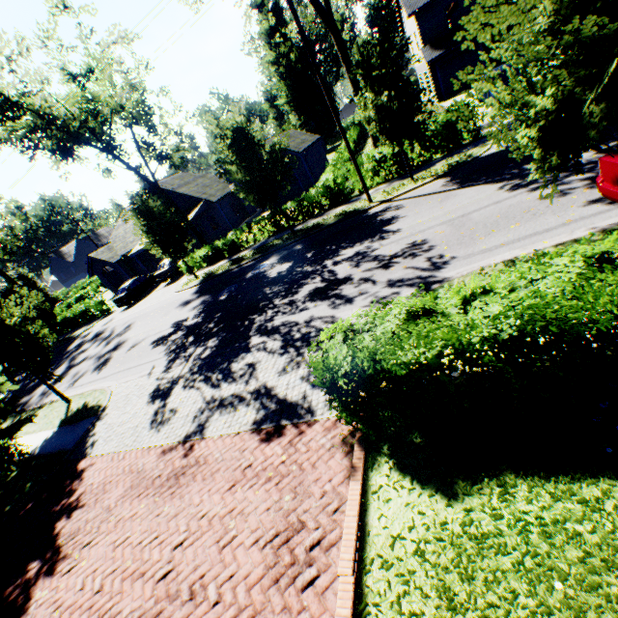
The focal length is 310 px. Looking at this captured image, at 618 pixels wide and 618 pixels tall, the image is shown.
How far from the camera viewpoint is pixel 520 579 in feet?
9.38

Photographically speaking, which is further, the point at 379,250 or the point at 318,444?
the point at 379,250

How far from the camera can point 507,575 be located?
297 cm

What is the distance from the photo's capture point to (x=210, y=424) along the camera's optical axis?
24.9 feet

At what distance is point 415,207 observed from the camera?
505 inches

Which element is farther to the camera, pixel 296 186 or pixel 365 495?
pixel 296 186

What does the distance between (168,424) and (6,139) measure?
21.0 m

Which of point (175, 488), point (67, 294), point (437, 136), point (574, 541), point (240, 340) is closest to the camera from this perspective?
point (574, 541)

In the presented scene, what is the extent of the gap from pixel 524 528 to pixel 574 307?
94.2 inches

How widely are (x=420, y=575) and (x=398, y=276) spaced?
691cm

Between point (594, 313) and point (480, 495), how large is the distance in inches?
94.6

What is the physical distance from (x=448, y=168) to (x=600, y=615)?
15649 millimetres

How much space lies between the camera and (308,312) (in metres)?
9.84

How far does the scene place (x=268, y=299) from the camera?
1237cm

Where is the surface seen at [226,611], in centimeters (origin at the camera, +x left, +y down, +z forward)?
(102, 375, 383)

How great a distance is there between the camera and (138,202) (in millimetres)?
19031

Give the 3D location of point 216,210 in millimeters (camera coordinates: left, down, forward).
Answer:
(9531, -10130, 31938)

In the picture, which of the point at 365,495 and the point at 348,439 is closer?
the point at 365,495

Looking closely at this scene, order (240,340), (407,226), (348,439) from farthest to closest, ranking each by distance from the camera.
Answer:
(407,226)
(240,340)
(348,439)

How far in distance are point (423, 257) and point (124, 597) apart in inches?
379

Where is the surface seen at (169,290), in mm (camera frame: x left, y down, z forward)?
(10732, -1448, 23766)

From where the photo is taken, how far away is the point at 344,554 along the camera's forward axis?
3723mm

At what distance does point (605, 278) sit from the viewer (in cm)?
336
